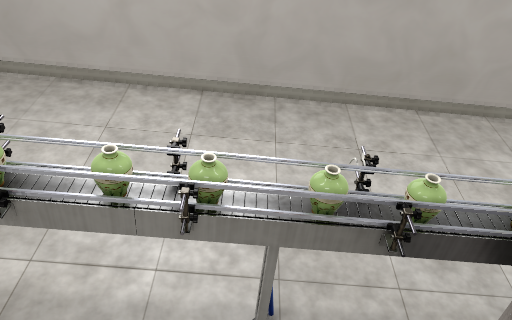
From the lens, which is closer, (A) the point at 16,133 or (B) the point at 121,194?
(B) the point at 121,194

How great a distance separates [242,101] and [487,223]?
234.3cm

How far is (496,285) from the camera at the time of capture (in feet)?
7.278

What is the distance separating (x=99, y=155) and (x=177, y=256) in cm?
99.5

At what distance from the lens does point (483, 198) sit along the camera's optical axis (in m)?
2.785

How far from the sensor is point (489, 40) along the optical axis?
10.836 ft

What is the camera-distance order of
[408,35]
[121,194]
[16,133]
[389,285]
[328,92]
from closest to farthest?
[121,194] → [389,285] → [16,133] → [408,35] → [328,92]

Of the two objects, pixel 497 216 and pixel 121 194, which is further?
pixel 497 216

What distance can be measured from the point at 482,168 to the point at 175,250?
7.272 feet

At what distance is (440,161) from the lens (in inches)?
121.27

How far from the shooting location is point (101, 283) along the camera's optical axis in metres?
2.012

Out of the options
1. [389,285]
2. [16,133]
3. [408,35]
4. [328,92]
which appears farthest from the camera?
[328,92]

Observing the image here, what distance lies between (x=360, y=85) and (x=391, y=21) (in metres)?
0.551

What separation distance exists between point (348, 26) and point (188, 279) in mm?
2222

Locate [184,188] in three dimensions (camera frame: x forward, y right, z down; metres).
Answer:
(1.240, -0.205, 0.082)

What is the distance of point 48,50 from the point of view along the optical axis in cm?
342.9

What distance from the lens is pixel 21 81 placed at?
135.64 inches

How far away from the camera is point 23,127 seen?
2947 mm

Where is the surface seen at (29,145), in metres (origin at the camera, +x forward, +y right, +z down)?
(2.794, -1.460, -0.093)

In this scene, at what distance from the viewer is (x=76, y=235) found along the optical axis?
7.312 ft

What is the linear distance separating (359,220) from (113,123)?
223.5 centimetres

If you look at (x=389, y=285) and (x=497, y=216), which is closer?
(x=497, y=216)

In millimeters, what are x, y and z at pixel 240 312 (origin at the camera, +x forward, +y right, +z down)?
(1956, -70, 688)
